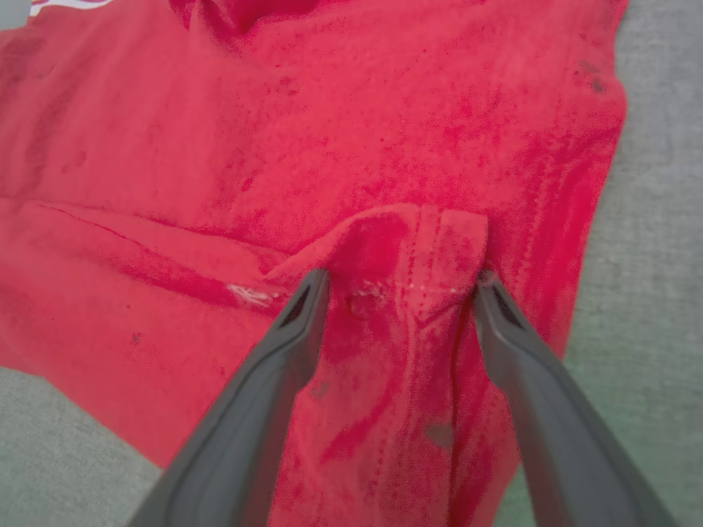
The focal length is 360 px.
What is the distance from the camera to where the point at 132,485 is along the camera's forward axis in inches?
5.17

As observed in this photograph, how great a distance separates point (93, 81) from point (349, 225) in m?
0.21

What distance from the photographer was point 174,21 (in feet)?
0.71

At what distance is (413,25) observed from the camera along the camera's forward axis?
0.14 meters

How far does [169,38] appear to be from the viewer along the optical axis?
211mm

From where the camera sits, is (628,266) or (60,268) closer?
(628,266)

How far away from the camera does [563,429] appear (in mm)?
58

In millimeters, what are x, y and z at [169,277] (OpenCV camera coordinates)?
(-68, 5, 142)

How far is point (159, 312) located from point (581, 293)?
0.14 metres

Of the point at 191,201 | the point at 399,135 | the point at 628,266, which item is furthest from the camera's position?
the point at 191,201

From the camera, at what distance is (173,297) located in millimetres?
140

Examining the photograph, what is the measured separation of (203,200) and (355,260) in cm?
7.6

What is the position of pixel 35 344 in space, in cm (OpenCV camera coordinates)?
(-13.2, 3.4, 16.1)

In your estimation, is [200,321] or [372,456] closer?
[372,456]

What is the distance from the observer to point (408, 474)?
0.09m

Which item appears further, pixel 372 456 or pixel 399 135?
pixel 399 135

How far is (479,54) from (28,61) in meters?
0.32

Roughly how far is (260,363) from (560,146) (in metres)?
0.10

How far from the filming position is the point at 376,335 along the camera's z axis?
0.11 meters

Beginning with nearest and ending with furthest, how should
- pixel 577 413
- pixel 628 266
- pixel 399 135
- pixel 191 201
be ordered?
pixel 577 413 → pixel 628 266 → pixel 399 135 → pixel 191 201

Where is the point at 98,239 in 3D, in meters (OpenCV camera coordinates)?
(-0.106, -0.010, 0.161)

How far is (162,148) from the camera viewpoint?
0.576 ft

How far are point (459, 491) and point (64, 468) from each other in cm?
15.1
